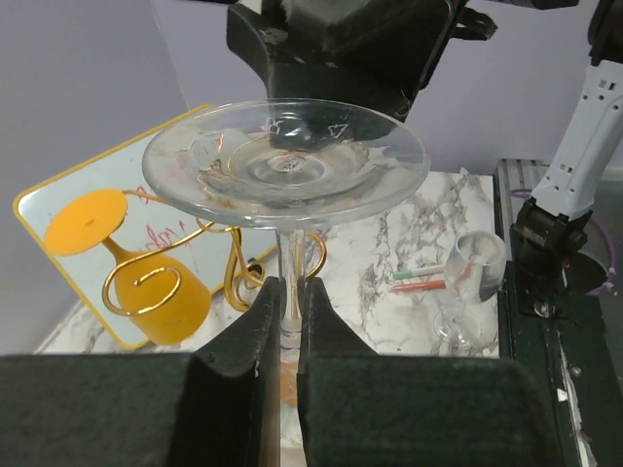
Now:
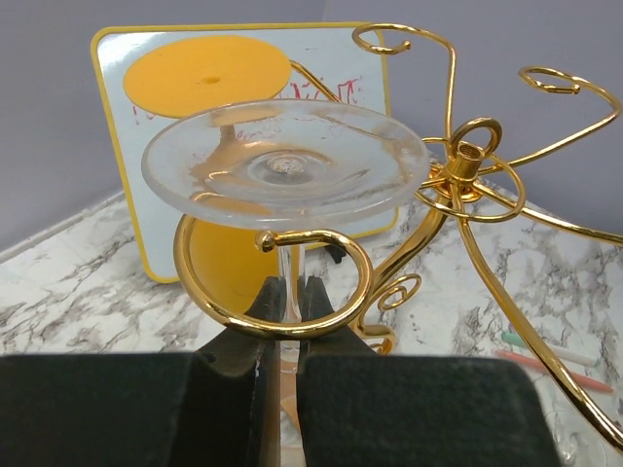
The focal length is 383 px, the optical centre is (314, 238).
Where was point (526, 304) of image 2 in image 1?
[406, 246]
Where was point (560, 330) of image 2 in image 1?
[434, 254]
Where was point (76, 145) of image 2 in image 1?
[32, 280]
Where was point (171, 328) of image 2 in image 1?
hidden
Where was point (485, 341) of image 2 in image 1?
[382, 286]
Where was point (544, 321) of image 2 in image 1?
[422, 252]
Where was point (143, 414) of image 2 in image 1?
on the gripper
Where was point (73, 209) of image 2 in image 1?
[50, 328]
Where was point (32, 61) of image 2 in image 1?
out of view
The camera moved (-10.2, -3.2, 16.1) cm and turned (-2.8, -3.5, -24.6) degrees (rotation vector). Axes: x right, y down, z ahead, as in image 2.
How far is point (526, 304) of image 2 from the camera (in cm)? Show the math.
Same point in image 1: (406, 246)
Lens distortion: small
Corrected for the turn = (406, 246) rotated by (2.8, 3.5, 24.6) degrees = (422, 271)
Parallax in x = 422 - 526 = -104 px
Pixels from centre = 422 - 314 = 108 px
Depth = (focal length * move right - pixels from centre * move ahead) / parallax = (383 * (-10.2) - 108 * 16.1) / (-104) = (-3906.6 - 1738.8) / (-104) = -5645.4 / (-104) = 54.3 cm
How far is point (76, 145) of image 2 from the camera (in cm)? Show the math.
Same point in image 1: (32, 280)
Lens distortion: small
Corrected for the turn = (32, 280) rotated by (2.8, 3.5, 24.6) degrees = (77, 149)
Parallax in y = 149 - 145 = 4 px, too small to triangulate
Depth by eye ~ 48.2 cm
